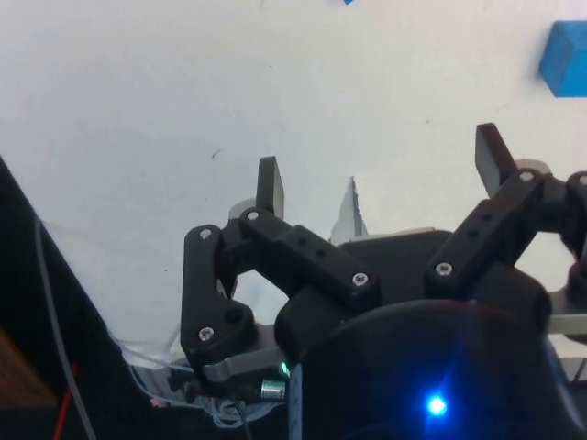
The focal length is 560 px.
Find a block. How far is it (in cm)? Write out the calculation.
Position in the image: (563, 64)
Opposite edges: (563, 21), (563, 96)
Size in the image = 96 − 21 = 75 px
Physical size ≈ 6.5 cm
Distance from the camera = focal length × physical size ÷ size in the image = 560 × 6.5 ÷ 75 = 48.5 cm
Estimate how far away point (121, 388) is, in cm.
110.9
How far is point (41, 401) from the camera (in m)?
1.070
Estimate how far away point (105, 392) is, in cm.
110.7
